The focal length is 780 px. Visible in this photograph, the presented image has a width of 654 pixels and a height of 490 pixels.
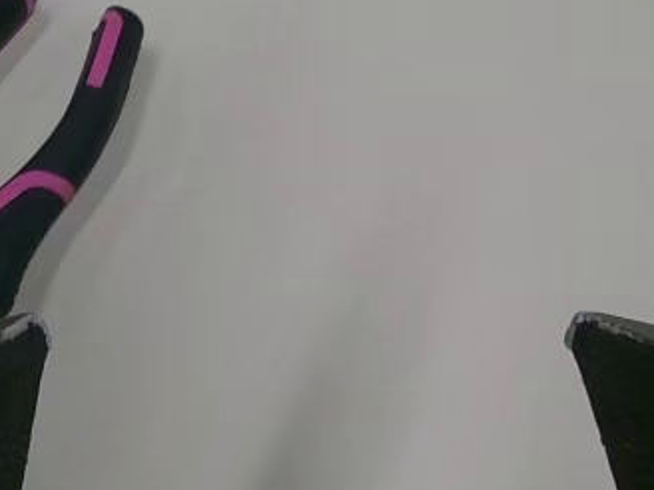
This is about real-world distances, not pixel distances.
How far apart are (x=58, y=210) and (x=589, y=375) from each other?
0.124m

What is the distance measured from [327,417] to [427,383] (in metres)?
0.028

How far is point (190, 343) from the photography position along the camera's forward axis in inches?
7.26

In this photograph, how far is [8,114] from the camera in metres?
0.194

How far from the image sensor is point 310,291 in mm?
200

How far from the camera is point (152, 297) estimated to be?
186mm

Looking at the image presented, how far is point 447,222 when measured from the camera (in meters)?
0.221

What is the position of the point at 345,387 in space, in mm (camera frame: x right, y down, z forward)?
(4, 35, 192)

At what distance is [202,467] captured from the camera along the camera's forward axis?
0.174 m

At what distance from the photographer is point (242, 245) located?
0.199 meters

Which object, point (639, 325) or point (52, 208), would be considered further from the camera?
point (52, 208)

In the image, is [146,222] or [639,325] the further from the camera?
[146,222]

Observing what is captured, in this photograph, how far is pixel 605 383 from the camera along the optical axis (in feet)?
0.316

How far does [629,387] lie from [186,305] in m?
0.118

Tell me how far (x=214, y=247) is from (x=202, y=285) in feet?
0.035

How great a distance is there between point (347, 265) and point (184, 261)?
4.3 cm

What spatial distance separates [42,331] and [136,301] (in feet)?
0.284

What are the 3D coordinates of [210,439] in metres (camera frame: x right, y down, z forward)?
(-0.027, 0.045, 0.177)

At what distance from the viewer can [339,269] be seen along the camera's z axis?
8.07 inches

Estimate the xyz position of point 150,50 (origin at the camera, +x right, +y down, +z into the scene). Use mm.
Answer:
(-49, -54, 214)
